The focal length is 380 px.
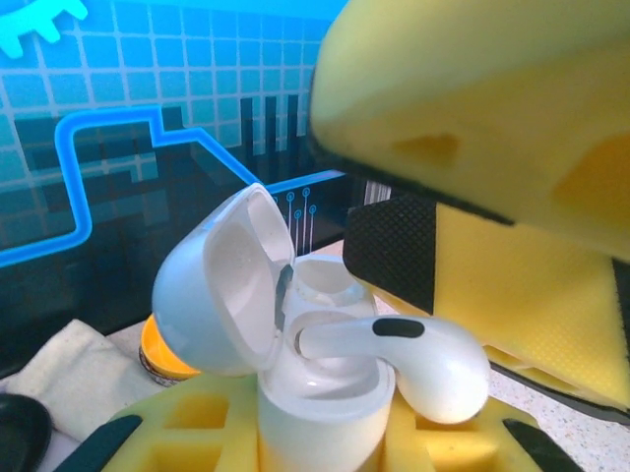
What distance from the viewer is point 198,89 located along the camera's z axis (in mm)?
488

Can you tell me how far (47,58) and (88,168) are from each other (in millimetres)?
116

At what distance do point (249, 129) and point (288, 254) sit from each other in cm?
50.5

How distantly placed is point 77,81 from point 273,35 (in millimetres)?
260

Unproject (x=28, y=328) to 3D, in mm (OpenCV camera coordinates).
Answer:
(-344, 112, 454)

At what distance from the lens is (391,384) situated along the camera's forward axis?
0.061 m

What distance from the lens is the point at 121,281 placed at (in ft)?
1.691

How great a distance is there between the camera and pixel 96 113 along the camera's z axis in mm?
421

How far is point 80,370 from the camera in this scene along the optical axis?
425mm

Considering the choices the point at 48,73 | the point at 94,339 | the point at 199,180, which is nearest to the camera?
the point at 48,73

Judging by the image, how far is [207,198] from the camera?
0.559 metres

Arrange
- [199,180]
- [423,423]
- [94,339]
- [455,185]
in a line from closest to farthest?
[455,185] → [423,423] → [94,339] → [199,180]

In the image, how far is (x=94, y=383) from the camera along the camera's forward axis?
1.361ft

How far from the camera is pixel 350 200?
31.20 inches

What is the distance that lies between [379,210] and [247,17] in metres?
0.506

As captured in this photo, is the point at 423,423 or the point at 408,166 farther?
the point at 423,423

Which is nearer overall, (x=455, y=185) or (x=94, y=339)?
(x=455, y=185)

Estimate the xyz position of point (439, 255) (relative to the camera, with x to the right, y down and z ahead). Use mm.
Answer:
(26, 4, 81)

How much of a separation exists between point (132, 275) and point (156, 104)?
230mm

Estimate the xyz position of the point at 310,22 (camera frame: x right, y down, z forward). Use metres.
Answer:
(-0.007, -0.316, 0.563)

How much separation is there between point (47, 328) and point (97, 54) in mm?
332

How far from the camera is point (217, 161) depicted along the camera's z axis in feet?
1.794

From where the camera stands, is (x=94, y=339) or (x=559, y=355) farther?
(x=94, y=339)
